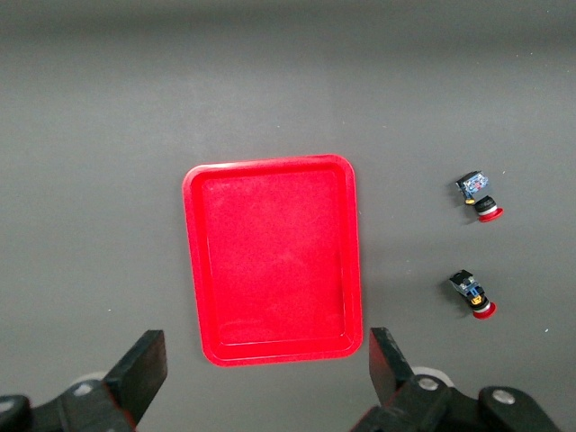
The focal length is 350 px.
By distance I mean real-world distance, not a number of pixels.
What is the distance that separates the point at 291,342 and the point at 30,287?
45.1 centimetres

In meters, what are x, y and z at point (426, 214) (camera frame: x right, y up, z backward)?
(0.223, 0.009, -0.572)

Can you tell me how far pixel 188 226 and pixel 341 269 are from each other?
0.846ft

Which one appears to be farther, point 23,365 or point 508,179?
point 23,365

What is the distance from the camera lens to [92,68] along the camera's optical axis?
20.99 inches

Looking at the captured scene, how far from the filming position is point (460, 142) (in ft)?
1.823

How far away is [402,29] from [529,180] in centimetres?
31.8

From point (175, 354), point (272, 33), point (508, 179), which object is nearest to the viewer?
point (272, 33)

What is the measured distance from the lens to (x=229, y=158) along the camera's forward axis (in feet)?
1.822

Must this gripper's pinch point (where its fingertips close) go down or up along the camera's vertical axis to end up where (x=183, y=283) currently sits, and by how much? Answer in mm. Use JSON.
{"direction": "down", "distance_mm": 45}

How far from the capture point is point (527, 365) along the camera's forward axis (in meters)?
0.613

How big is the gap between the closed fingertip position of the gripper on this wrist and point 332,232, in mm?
418

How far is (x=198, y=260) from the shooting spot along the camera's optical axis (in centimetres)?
55.8

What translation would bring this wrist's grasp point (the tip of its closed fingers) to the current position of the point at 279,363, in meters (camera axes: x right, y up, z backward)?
(-0.009, -0.188, -0.442)

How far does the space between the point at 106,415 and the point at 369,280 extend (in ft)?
1.751

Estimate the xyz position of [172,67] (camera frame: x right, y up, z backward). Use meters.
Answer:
(-0.183, 0.234, -0.535)

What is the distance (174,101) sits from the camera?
54.2 cm

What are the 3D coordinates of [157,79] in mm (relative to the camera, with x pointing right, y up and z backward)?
(-206, 217, -537)

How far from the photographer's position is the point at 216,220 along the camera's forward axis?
56.8cm

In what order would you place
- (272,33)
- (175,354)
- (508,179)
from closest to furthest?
(272,33) → (508,179) → (175,354)

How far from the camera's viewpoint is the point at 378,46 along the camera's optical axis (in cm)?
53.3

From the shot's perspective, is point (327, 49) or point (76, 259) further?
point (76, 259)

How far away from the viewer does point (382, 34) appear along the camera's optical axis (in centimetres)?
53.1

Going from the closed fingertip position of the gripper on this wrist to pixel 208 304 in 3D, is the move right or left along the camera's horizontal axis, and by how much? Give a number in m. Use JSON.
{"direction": "left", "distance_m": 0.128}

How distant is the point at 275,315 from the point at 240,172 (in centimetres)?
24.7

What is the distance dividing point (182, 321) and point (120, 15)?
494mm

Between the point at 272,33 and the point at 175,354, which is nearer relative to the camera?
the point at 272,33
